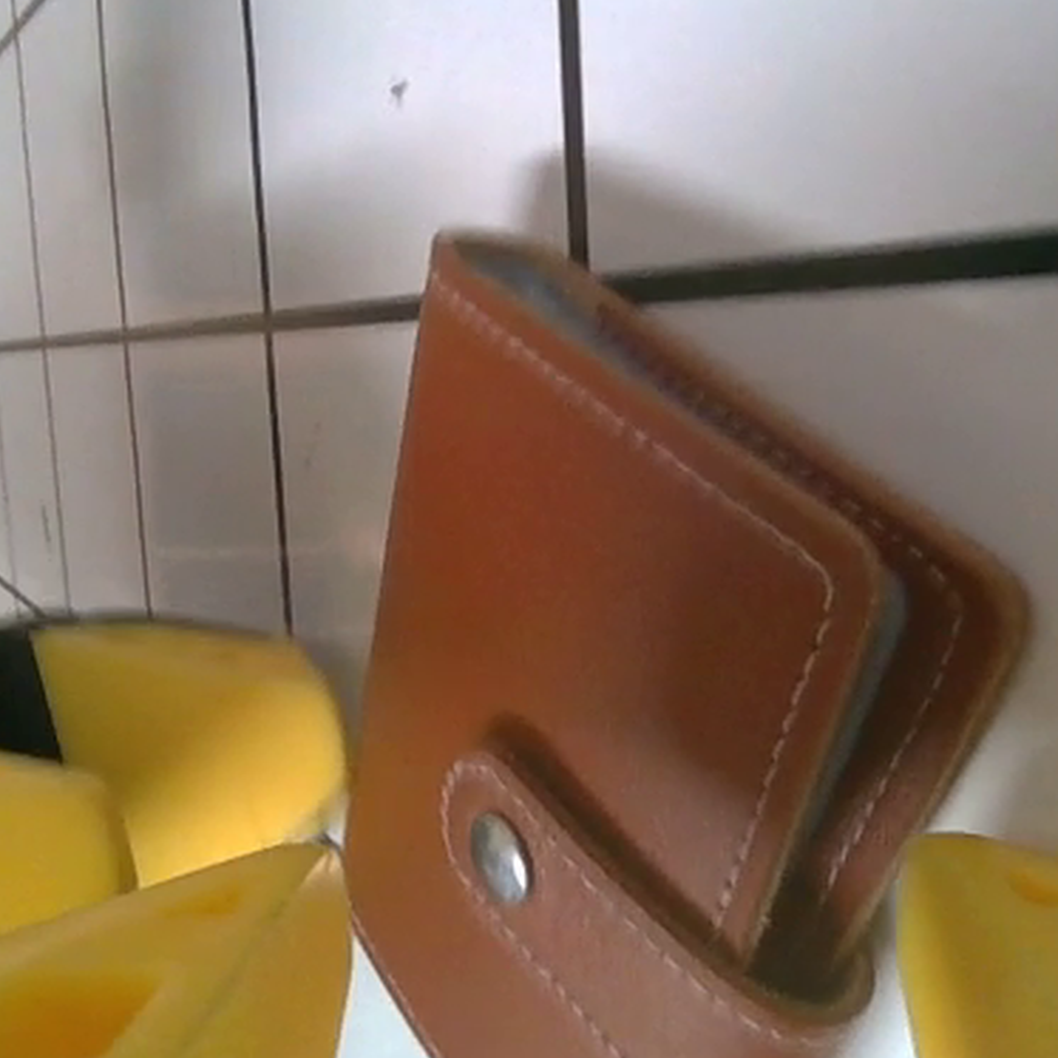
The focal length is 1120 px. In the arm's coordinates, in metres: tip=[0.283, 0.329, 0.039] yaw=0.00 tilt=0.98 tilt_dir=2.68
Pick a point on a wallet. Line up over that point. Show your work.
Wallet: at (687, 667)
Where the gripper would land: (712, 865)
Gap right in the picture ~ -0.002 m
Gap up in the picture ~ 0.017 m
Picture right, in the arm's axes = (cos(yaw), sin(yaw)) = (cos(0.00), sin(0.00)) = (1.000, 0.000)
Picture up, in the arm's axes = (-sin(yaw), cos(yaw)) = (0.000, 1.000)
Move = gap right * picture right + gap up * picture up = -0.002 * (1.000, 0.000) + 0.017 * (0.000, 1.000) = (-0.002, 0.017) m
Target = tip + move = (0.283, 0.329) + (-0.002, 0.017) = (0.281, 0.346) m
Distance to move = sqrt((-0.002)**2 + 0.017**2) = 0.017 m
Already lined up (within 0.02 m)? 0.017 < 0.02, so yes
